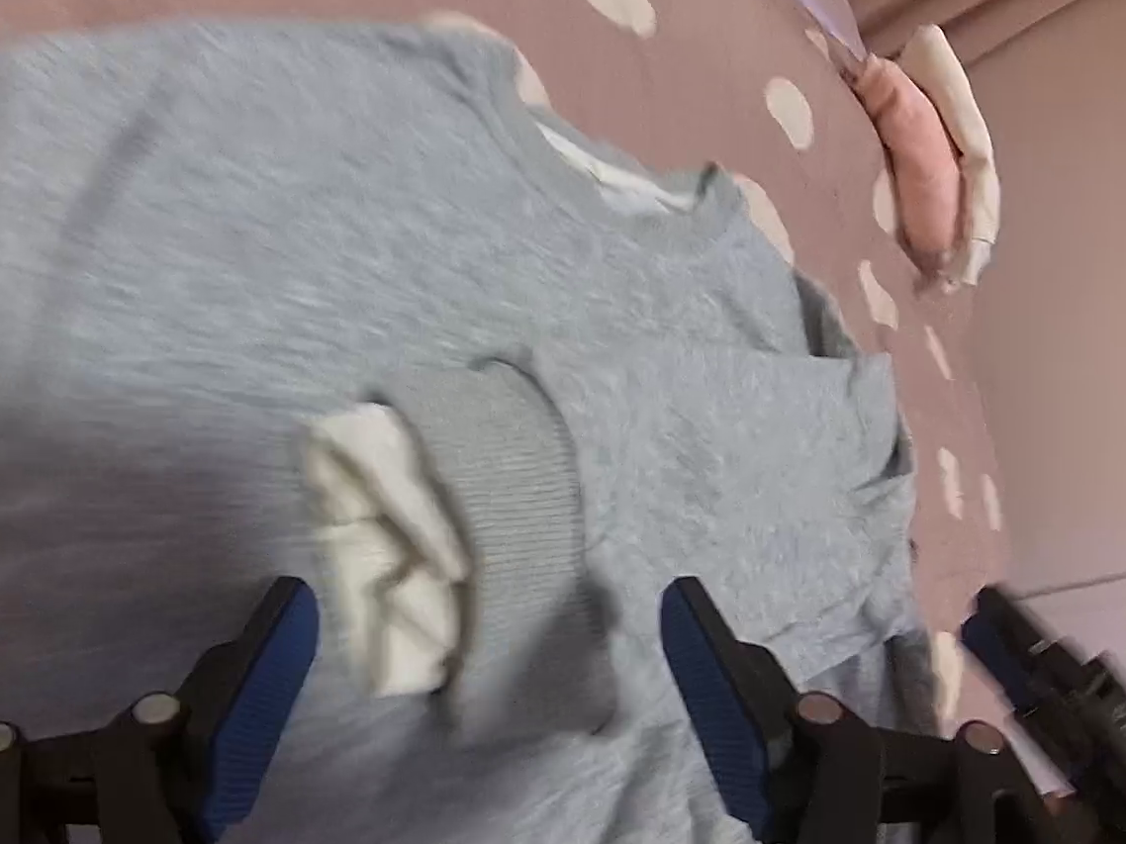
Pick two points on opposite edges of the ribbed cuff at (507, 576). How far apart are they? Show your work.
Physical span ≈ 8.8 cm
Opposite edges: (465, 369), (539, 735)
Span in the image = √((539 - 465)² + (735 - 369)²) = 373 px
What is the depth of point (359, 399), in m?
0.141
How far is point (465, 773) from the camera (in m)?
0.127
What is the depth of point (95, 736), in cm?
6.4
